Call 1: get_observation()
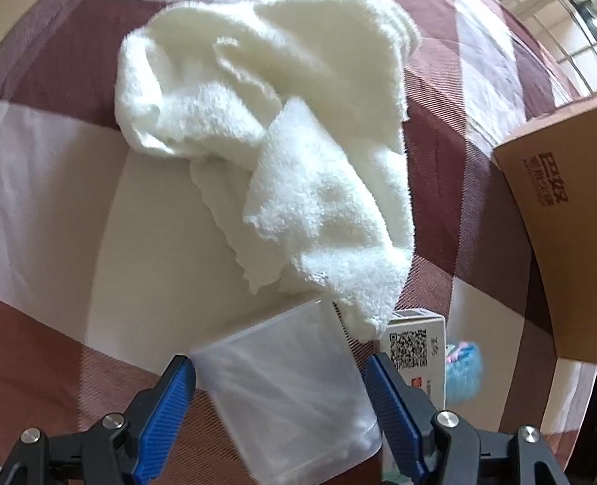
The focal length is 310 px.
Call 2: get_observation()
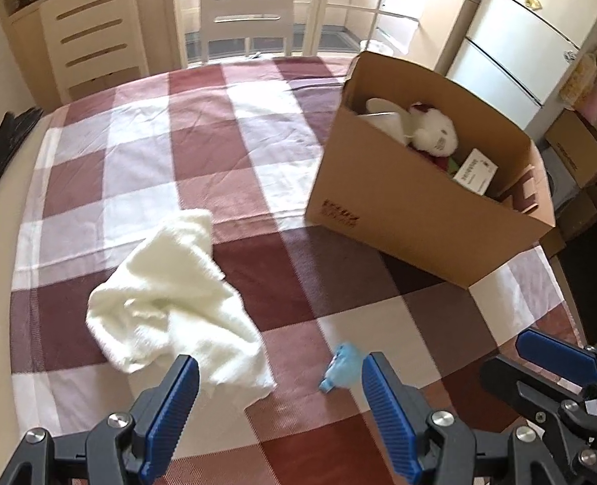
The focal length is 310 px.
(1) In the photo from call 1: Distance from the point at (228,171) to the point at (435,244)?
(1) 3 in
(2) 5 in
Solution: 2
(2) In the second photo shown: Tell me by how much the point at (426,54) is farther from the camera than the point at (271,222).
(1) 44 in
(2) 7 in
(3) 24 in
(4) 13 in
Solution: 1
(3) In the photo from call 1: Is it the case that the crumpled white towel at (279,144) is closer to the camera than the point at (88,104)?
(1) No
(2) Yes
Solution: 2
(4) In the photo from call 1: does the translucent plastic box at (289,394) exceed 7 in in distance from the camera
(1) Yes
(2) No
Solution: 2
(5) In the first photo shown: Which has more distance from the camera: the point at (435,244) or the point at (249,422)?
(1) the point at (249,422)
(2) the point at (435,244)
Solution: 2
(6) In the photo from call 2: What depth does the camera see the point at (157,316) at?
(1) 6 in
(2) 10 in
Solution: 2
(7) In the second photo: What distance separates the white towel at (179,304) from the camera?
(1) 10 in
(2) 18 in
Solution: 1
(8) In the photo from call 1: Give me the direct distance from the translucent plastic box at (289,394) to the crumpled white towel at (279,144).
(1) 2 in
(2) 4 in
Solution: 2
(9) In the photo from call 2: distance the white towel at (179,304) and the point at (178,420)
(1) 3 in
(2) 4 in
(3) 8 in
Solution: 3
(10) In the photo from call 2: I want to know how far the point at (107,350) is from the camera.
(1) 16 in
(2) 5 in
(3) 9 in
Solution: 3
